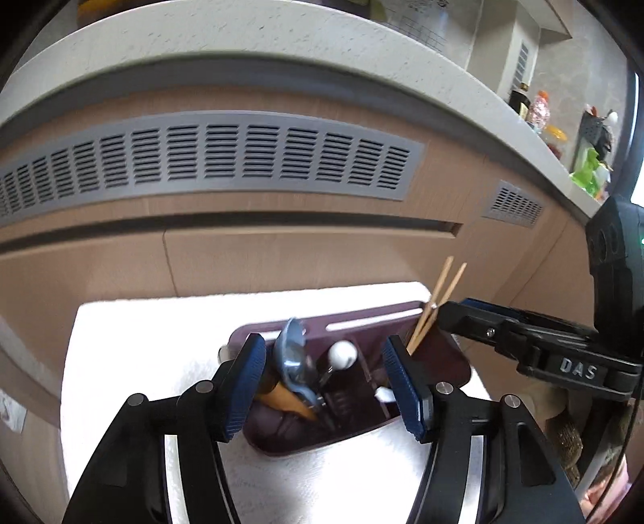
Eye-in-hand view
What's the depth of the point at <413, 165> in this frame, in inches? 10.5 inches.
The point at <204, 150> to the point at <341, 331>, how far, in inches? 7.8 inches.
In this picture, how far from the camera is the point at <191, 121>, in inches? 6.5 inches.
Which is closest to the camera between the point at <341, 331> and the point at <306, 230>? The point at <341, 331>.
What's the depth of the point at <389, 173> in this frame, in inches? 10.5 inches.
is the point at <228, 275> closer than 30 inches to the camera
Write 1 for yes and 0 for no. 1
